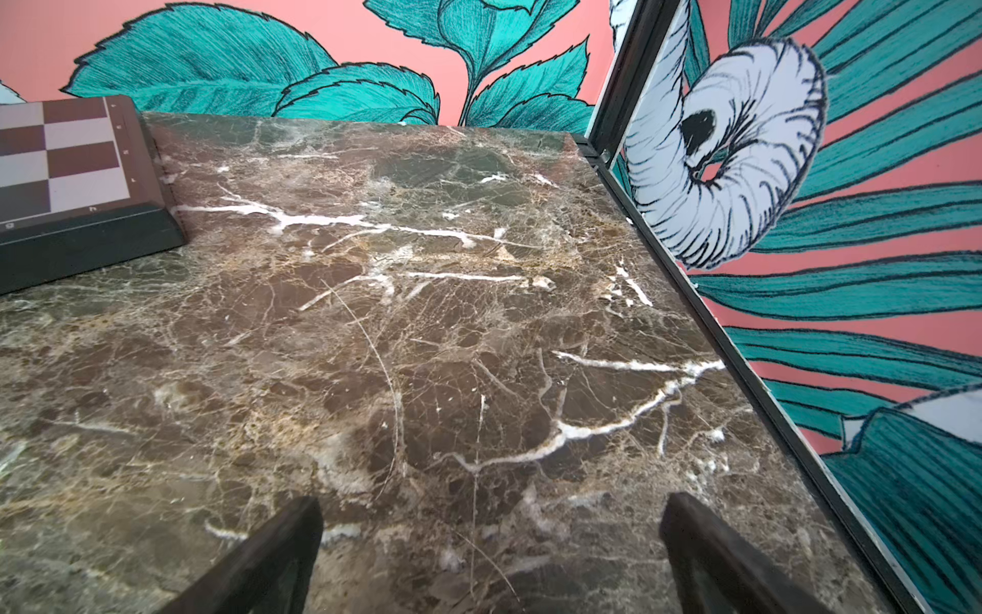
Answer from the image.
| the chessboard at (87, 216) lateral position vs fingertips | 0.219 m left |
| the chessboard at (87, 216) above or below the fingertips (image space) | above |
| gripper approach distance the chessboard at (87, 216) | 0.125 m |
